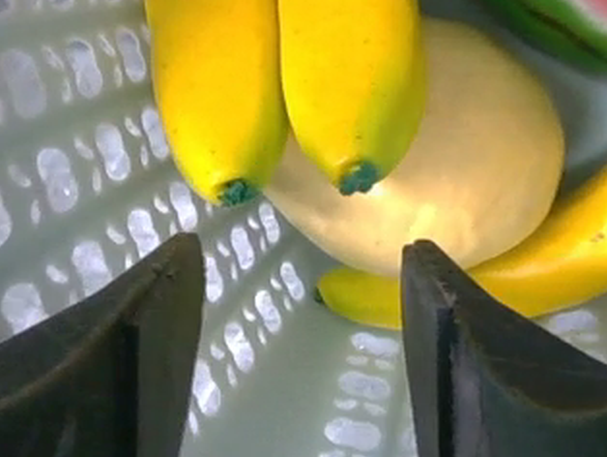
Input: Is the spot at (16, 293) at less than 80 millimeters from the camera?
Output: Nope
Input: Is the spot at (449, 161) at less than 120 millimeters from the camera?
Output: Nope
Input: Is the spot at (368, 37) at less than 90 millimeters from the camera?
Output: Nope
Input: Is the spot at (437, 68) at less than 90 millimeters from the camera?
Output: Nope
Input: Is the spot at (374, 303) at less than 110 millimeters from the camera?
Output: Nope
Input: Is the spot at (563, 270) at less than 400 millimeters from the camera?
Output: Yep
